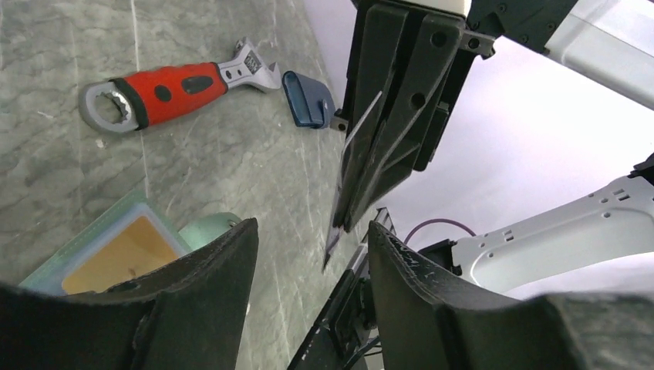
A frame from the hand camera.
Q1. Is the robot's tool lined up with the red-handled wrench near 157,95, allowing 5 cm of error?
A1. No

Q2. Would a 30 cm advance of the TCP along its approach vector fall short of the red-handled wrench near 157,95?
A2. No

